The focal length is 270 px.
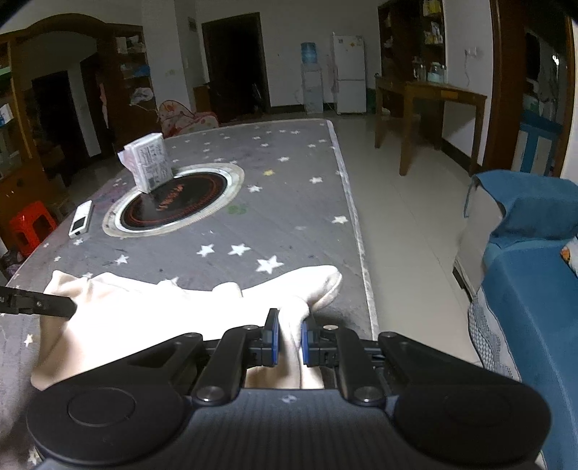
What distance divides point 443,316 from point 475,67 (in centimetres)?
213.9

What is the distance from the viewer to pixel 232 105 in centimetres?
424.5

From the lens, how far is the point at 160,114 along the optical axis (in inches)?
139.81

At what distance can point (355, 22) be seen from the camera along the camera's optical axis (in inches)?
127.39

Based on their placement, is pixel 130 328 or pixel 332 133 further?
pixel 332 133

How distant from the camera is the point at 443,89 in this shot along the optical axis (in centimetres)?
153.2

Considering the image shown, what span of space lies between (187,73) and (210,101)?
679 millimetres

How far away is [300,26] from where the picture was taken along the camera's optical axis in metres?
3.364

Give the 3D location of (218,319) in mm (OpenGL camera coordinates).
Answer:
(-46, -45, -165)

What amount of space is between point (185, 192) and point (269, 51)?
15.018 ft

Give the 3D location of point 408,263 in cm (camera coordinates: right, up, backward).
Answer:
(60.0, -6.9, -125.0)

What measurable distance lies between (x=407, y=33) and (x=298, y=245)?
431.0 centimetres

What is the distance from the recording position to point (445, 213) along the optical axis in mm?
1561

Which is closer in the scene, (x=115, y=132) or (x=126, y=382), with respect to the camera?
(x=126, y=382)

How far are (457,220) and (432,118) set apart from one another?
168.2 cm

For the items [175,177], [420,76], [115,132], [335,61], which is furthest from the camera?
[335,61]

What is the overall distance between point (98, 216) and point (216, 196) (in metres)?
0.301

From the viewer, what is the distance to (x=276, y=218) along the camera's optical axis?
0.398 metres

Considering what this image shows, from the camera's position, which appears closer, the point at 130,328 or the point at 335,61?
the point at 130,328

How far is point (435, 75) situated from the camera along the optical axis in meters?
1.890

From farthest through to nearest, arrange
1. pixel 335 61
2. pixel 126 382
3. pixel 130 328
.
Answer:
1. pixel 335 61
2. pixel 130 328
3. pixel 126 382

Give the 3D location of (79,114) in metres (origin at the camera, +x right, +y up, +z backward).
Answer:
(-3.759, 2.441, -3.245)

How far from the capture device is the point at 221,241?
36.5 cm
